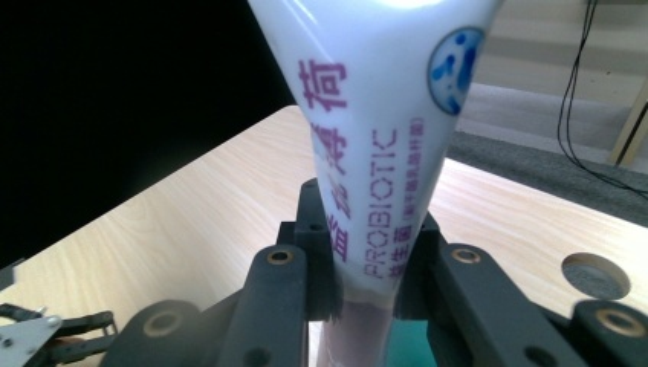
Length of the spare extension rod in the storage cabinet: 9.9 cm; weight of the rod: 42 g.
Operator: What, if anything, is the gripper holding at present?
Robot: The gripper is holding a white tube with purple lettering.
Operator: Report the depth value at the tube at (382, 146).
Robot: 49 mm
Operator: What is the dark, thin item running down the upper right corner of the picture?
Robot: Black cables
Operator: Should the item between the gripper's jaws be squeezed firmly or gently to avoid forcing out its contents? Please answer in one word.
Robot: Gently
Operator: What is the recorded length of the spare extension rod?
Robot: 9.9 cm
